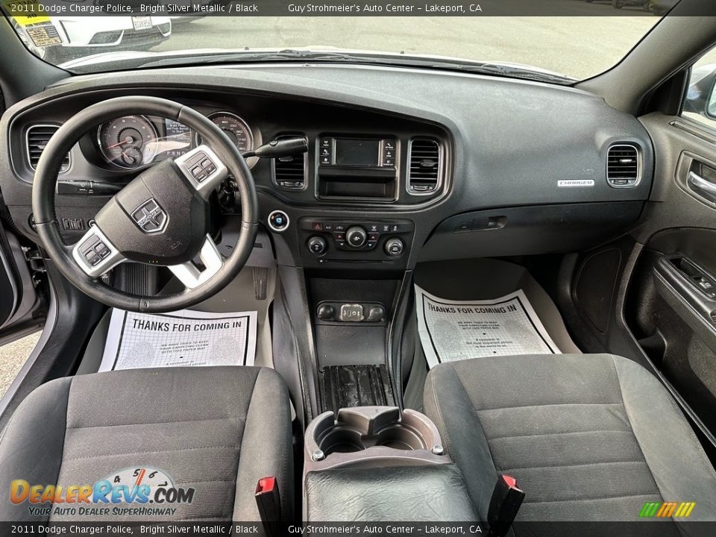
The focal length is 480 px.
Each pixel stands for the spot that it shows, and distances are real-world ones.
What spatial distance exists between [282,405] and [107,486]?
0.41 metres

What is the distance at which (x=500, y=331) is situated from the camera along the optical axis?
2.06 m

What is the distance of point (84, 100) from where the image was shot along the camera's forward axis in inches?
50.1

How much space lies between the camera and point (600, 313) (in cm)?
194

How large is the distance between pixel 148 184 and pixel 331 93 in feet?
1.74

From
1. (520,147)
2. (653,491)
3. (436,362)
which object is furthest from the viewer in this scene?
(436,362)

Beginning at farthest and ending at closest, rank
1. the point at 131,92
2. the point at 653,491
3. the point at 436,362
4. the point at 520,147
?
the point at 436,362 → the point at 520,147 → the point at 131,92 → the point at 653,491

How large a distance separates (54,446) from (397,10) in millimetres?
1865

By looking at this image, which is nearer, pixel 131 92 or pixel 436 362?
pixel 131 92

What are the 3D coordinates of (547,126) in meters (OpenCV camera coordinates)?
(0.62, -0.47, 1.60)

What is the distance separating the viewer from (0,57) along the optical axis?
1.35 m

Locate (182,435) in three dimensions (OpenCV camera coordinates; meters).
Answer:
(-0.41, 0.39, 1.12)

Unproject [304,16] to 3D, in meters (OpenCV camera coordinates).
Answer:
(-0.21, -0.98, 1.89)

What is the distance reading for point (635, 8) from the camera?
1.59m

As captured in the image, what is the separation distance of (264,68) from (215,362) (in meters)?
1.05

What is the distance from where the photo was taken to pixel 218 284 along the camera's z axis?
1125mm

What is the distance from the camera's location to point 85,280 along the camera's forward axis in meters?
1.10

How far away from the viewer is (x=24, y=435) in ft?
3.49

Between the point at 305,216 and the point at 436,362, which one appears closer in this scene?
the point at 305,216

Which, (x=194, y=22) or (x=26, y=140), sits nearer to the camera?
(x=26, y=140)

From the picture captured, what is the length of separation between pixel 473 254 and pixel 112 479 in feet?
4.54

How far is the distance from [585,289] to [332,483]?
1611mm

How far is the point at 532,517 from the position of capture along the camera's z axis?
1.03m
